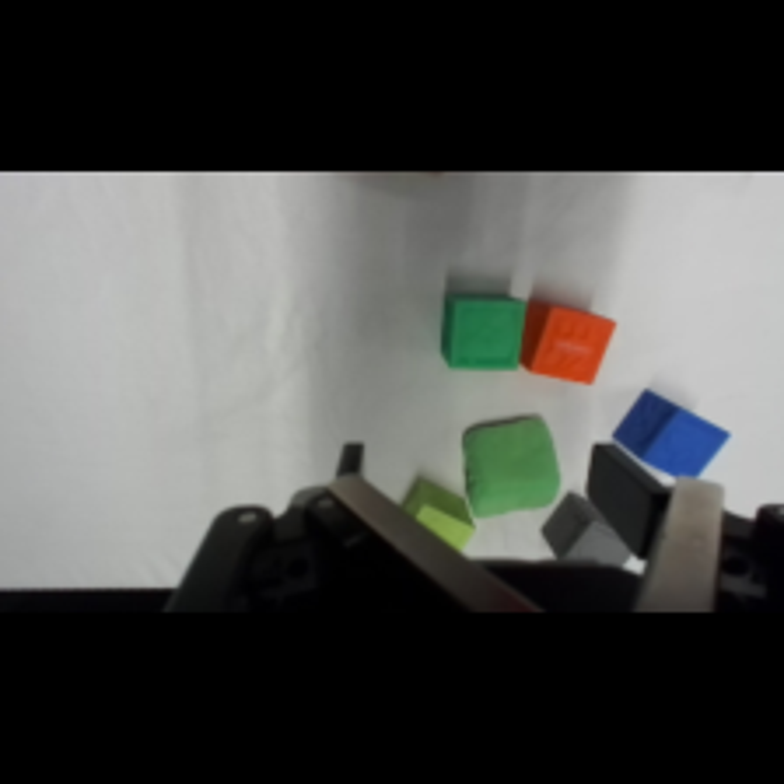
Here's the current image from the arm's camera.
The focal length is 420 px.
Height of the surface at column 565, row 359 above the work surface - 52 millimetres
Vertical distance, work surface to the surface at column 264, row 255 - 0 millimetres
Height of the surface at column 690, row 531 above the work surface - 303 millimetres
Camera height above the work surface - 375 millimetres
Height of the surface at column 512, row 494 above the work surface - 49 millimetres
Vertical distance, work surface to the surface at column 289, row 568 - 291 millimetres
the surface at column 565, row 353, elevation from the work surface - 52 millimetres
